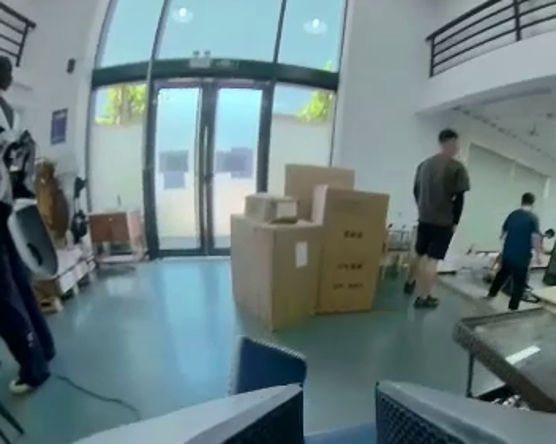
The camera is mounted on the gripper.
**Question:** distance camera the point at 250,100
**Answer:** 11.0 feet

**Question:** distance camera the point at 430,184
**Answer:** 6.6 feet

**Question:** distance camera the point at 545,302
**Answer:** 3.7 feet

**Question:** distance camera the point at 165,313
**Answer:** 6.6 feet

**Question:** distance camera the point at 154,168
**Answer:** 11.1 feet

